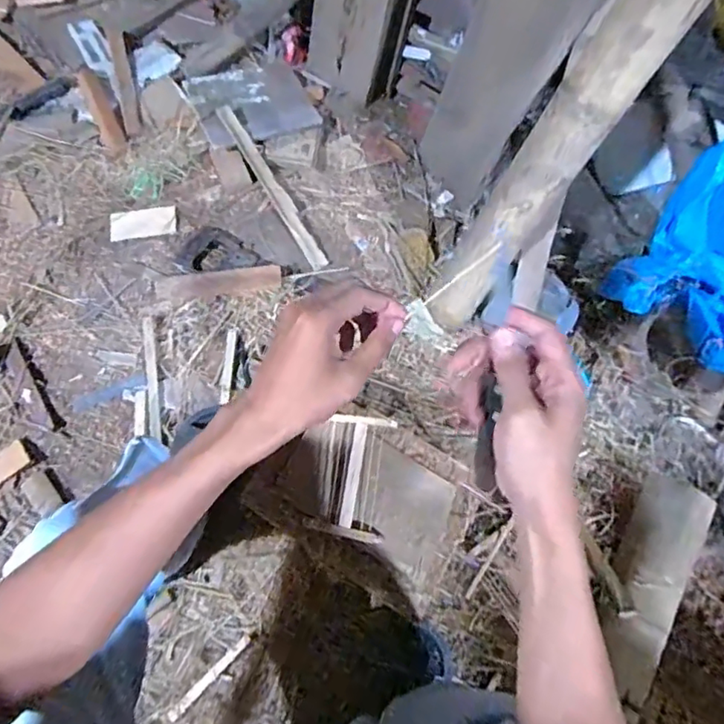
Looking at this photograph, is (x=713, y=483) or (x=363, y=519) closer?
(x=363, y=519)

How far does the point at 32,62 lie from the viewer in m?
1.085

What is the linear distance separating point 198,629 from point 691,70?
1.046m

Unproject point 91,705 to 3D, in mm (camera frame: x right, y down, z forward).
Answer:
(-196, 243, 415)

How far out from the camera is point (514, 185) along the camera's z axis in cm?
75.7

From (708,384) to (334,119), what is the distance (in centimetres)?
81.3

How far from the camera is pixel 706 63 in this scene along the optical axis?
0.772m

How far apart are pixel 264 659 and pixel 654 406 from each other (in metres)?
0.714

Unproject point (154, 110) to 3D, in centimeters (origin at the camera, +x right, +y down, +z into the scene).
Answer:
(-41.9, -50.8, 104.1)

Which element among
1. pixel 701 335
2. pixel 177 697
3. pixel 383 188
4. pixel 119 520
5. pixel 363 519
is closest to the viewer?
pixel 119 520

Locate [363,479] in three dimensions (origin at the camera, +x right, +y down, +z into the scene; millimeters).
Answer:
(-1, 135, 681)

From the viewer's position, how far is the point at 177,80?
1.072 m

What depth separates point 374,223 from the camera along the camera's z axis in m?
1.055

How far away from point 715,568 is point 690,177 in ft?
1.871

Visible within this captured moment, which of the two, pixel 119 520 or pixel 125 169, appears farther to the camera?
pixel 125 169

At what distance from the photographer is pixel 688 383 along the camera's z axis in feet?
3.076

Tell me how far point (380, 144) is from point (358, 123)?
7.2 cm

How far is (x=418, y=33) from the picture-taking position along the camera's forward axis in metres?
1.004

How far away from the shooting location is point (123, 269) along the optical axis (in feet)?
3.159

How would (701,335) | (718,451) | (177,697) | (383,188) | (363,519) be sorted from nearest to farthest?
(363,519)
(177,697)
(701,335)
(718,451)
(383,188)

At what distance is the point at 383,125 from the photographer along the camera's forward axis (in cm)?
111.8

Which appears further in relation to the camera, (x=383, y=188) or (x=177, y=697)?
(x=383, y=188)

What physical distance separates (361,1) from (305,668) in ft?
3.602
